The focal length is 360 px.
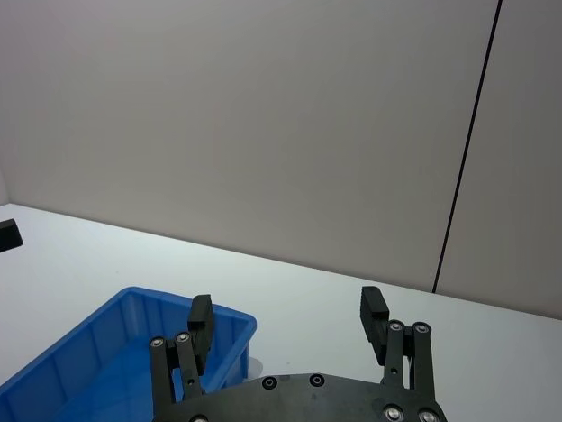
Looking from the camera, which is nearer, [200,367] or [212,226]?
[200,367]

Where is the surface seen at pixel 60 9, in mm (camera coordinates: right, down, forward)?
(-383, -351, 606)

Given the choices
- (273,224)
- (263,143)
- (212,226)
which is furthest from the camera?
(212,226)

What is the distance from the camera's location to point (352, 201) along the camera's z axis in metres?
0.555

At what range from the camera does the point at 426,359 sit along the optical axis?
129 mm

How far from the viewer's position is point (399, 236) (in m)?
0.547

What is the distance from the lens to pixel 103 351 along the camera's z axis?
0.397 metres

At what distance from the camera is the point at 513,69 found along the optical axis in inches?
16.59

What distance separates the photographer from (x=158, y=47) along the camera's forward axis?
1.899 ft

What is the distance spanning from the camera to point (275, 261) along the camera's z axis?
2.064ft

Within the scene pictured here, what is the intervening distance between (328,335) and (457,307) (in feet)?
0.672

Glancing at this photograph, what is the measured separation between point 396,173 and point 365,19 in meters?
0.211

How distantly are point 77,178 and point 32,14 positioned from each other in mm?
308

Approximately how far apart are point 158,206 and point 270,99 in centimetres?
32.3

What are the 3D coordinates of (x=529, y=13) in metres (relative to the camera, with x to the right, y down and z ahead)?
(0.279, -0.222, 0.399)

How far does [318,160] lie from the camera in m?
0.551

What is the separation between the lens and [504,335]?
0.471 meters

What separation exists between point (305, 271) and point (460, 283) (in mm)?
240

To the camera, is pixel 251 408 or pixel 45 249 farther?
pixel 45 249

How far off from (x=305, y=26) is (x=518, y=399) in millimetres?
523

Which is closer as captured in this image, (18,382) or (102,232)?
(18,382)

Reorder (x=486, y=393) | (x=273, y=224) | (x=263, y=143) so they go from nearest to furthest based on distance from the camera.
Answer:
(x=486, y=393) < (x=263, y=143) < (x=273, y=224)

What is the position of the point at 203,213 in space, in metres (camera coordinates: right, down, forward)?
(-0.146, 0.004, 0.669)
